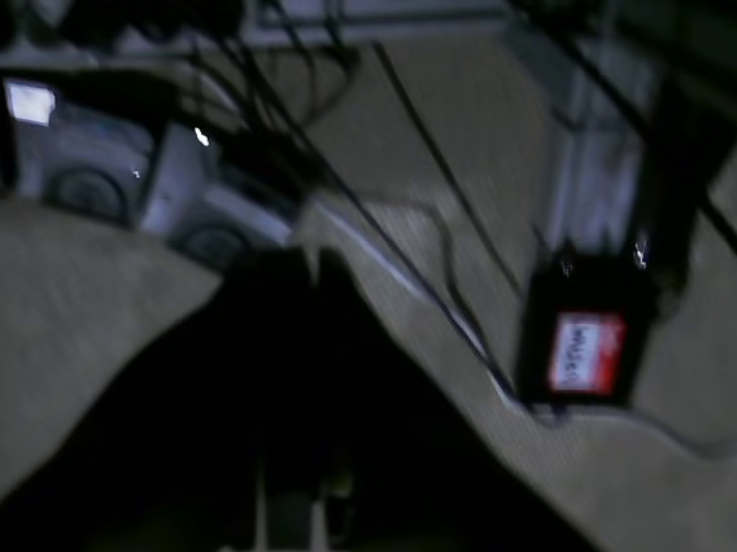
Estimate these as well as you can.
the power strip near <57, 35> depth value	0.49 meters
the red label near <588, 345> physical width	0.06 meters
